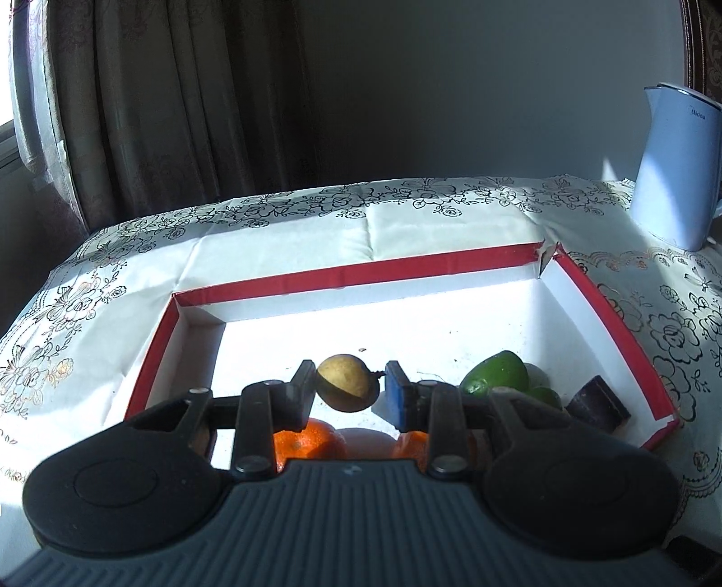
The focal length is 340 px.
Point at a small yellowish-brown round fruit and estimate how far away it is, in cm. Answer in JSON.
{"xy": [347, 386], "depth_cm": 13.7}
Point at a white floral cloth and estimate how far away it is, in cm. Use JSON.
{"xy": [68, 353], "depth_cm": 23.8}
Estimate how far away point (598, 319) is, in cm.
20.1
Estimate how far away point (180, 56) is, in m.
0.552
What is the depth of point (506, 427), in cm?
7.1
